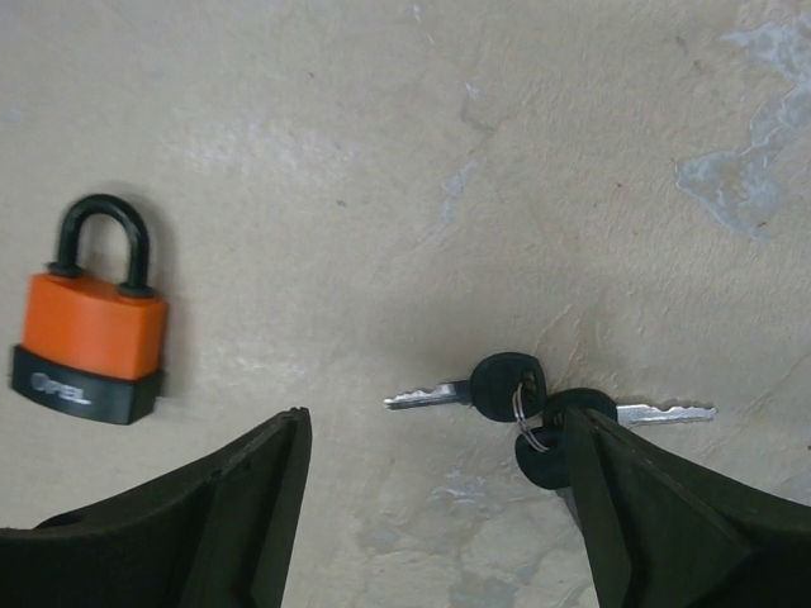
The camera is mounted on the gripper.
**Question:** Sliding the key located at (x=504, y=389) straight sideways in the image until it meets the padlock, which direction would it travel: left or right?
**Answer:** Left

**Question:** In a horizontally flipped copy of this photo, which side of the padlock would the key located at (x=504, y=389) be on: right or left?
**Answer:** Left

